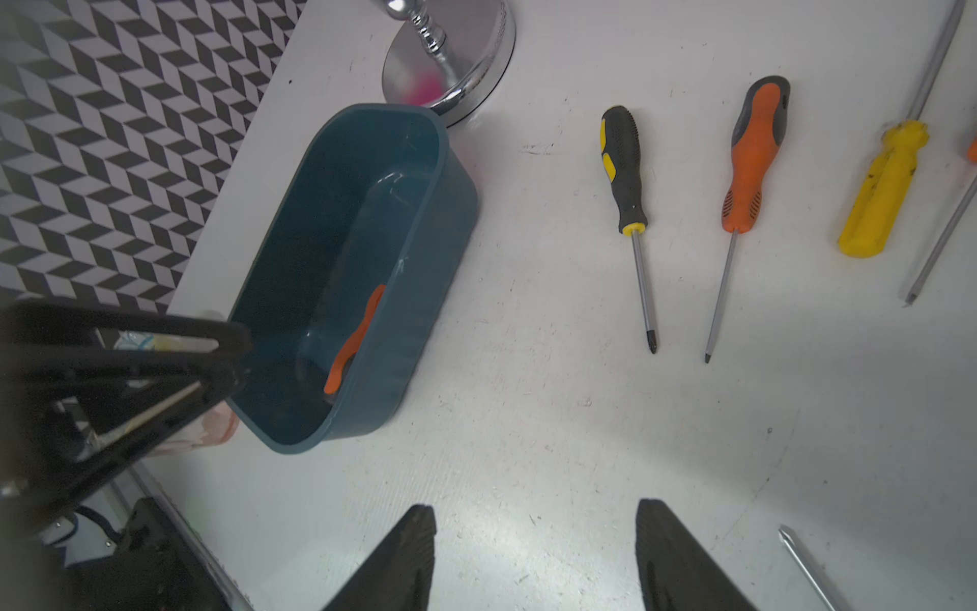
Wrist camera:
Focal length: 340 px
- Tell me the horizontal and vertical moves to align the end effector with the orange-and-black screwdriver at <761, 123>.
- right by 13.1 cm, up by 9.4 cm
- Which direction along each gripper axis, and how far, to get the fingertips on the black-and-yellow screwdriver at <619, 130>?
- right by 6.3 cm, up by 9.1 cm, forward by 18.9 cm
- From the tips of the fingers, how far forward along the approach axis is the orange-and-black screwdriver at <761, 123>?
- approx. 15.3 cm
